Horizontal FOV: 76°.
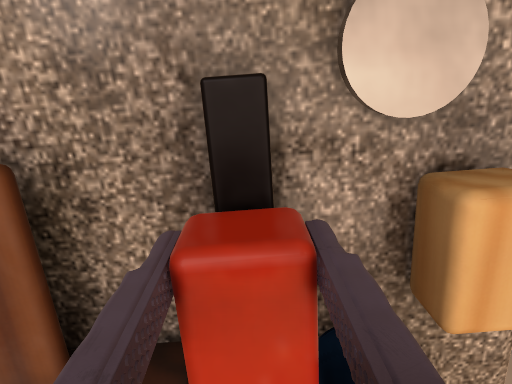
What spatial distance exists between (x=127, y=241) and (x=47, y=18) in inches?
5.41

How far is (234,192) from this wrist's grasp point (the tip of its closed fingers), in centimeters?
3.2

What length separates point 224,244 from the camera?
13.0cm

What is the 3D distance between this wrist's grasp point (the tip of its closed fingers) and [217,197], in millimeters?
34

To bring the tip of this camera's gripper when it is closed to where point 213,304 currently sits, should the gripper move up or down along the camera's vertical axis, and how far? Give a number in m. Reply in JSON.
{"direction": "down", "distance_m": 0.020}

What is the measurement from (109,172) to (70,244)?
0.059m

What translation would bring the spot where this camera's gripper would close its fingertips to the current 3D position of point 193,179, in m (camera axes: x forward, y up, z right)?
(0.043, 0.032, -0.034)

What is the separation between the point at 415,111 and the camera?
190 millimetres

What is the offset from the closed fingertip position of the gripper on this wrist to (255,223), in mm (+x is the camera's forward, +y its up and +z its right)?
(-19, 10, 5)

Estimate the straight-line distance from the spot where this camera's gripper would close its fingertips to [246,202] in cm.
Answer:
2.9

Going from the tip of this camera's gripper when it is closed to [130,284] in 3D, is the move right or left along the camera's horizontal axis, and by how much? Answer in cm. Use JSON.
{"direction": "left", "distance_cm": 3.9}

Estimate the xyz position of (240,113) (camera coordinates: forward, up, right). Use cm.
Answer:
(17.4, 4.2, -0.8)

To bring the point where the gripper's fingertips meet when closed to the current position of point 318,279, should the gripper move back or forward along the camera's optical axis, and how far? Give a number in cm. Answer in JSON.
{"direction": "back", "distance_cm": 3.3}

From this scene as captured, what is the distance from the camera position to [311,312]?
0.134 meters

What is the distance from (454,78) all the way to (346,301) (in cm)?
15.4

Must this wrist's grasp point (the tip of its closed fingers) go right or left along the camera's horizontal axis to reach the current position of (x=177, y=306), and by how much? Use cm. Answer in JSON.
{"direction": "left", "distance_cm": 2.6}

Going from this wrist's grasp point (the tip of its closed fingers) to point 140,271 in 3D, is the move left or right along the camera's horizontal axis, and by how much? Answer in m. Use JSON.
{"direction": "left", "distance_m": 0.038}

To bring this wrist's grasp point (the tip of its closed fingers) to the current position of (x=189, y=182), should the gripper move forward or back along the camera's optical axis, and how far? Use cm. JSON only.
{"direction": "forward", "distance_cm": 4.4}

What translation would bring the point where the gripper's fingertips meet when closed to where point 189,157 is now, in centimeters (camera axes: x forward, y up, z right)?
(3.9, 4.6, -3.6)

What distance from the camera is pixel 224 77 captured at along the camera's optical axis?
16.9cm
